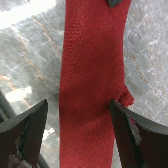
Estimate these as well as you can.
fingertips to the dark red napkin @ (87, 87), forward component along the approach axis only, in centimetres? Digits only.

0.9

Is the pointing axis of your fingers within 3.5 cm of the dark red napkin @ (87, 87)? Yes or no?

yes

